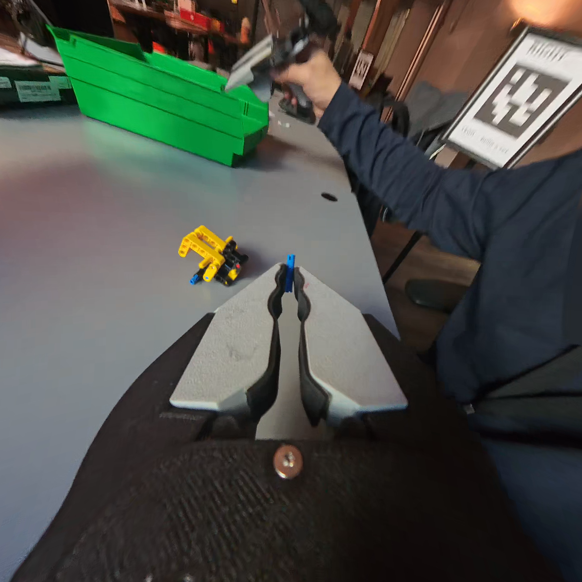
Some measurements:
How far does the camera sit from pixel [241, 163]?
It's about 0.472 m away.
Which of these two is further from the camera: pixel [99, 18], pixel [41, 29]?
Farther: pixel [99, 18]
What's the front-to-back distance from pixel [303, 92] to pixel [357, 80], relative to the camera?
My estimate is 2.372 m.
